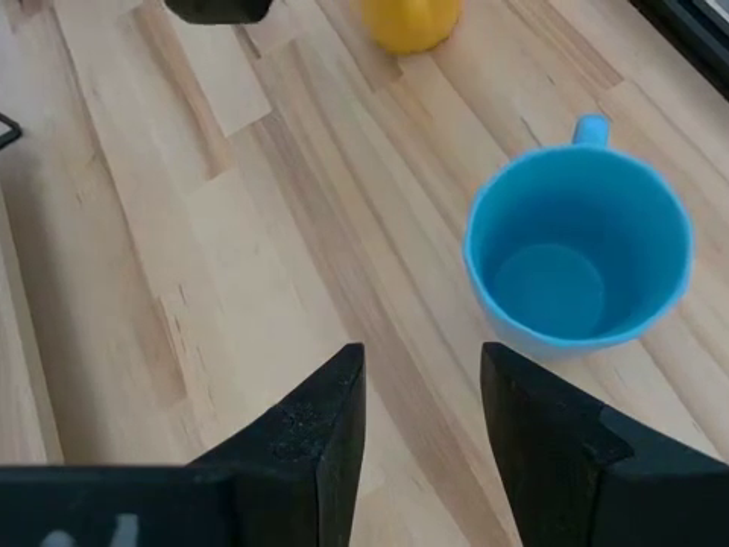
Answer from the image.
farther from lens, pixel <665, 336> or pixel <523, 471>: pixel <665, 336>
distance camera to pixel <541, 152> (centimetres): 21.2
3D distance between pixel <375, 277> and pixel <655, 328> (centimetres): 16.4
